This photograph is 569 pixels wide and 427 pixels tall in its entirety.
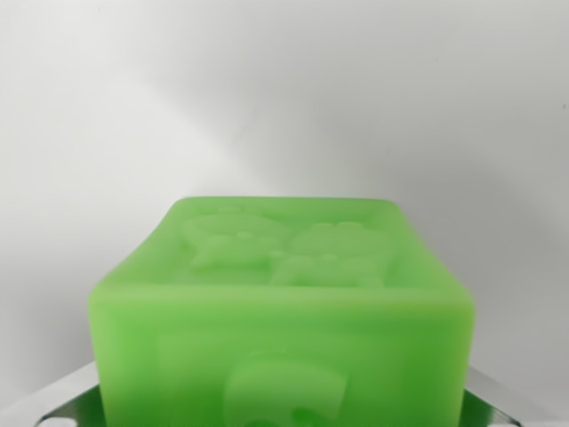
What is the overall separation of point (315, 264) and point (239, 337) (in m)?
0.019

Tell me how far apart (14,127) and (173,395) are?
0.075m

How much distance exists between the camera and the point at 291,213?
0.345 ft

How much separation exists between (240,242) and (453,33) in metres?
0.066

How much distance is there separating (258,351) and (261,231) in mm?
28

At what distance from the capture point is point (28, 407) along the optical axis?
3.27 inches

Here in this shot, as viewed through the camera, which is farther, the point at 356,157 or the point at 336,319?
the point at 356,157

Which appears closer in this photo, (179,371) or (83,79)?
(179,371)

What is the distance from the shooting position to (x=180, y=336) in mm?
71

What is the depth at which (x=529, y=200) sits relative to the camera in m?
0.112

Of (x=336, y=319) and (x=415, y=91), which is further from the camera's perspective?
(x=415, y=91)

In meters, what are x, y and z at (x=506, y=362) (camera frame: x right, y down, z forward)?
(0.059, 0.041, 0.125)

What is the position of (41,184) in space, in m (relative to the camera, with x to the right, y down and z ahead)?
(-0.061, -0.007, 0.111)

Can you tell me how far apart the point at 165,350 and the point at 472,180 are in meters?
0.081

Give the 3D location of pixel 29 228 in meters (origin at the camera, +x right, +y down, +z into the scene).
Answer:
(-0.066, 0.003, 0.114)

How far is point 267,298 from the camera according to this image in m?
0.069

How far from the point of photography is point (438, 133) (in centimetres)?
10.7

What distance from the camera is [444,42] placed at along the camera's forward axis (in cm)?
10.1

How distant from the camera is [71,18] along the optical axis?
100mm

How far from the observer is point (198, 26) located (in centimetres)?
10.0

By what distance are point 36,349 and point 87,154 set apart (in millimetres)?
57
